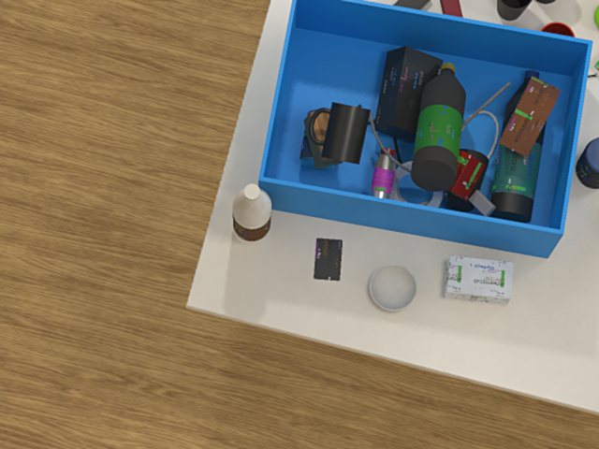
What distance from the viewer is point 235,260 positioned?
4.254 meters

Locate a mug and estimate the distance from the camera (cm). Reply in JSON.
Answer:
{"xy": [343, 132], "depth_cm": 408.0}

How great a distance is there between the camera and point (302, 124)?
14.174 feet

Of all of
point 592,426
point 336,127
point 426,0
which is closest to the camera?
point 336,127

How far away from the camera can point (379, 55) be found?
14.300 ft

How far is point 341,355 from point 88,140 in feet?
2.730

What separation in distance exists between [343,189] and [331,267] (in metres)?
0.164

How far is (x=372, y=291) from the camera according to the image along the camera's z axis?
422.6 cm

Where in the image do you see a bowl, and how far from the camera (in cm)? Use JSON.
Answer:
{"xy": [393, 287], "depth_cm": 424.5}

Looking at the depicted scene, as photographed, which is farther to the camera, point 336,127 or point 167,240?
point 167,240

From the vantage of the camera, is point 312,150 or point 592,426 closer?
point 312,150

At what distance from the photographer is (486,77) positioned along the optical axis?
171.39 inches

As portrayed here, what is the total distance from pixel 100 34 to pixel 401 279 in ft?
4.642

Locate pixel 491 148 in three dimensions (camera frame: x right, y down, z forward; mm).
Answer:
(395, -157, 4314)

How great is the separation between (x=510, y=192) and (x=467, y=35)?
328 millimetres

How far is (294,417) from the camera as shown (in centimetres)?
510.6

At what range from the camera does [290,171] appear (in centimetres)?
429.7

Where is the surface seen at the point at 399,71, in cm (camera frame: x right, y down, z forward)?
(20.2, -31.0, 424.5)

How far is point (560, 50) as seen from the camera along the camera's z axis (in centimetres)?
421.7
